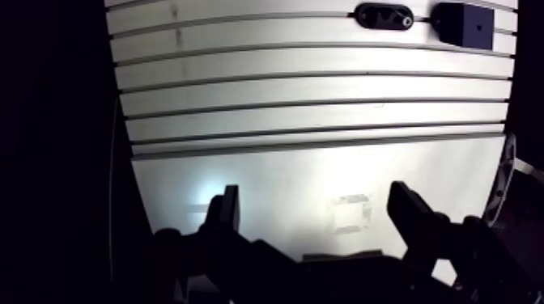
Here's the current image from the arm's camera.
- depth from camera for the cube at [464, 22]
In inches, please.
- About 15.2 in.
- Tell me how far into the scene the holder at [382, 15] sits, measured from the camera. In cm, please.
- Depth: 43.8 cm.
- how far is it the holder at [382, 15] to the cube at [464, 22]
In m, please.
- Looks like 0.141 m.
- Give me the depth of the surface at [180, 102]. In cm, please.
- The surface at [180, 102] sits about 51.3 cm away.
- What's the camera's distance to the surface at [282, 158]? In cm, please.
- Around 55.1 cm.
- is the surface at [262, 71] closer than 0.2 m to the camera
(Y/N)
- N
